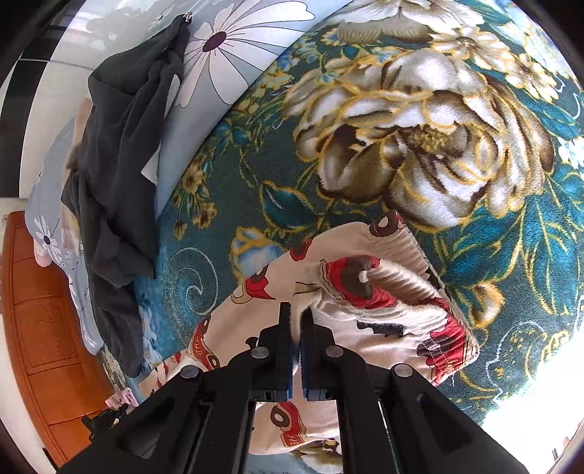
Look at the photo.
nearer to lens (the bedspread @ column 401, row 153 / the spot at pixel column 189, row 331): bedspread @ column 401, row 153
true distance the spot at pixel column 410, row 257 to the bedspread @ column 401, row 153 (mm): 76
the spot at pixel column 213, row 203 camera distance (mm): 235
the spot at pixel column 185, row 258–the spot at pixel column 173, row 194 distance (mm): 93
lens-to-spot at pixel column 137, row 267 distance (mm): 277
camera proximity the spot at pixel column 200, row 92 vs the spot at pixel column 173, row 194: spot at pixel column 200, row 92
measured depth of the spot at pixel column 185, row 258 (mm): 266
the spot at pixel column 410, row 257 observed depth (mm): 131
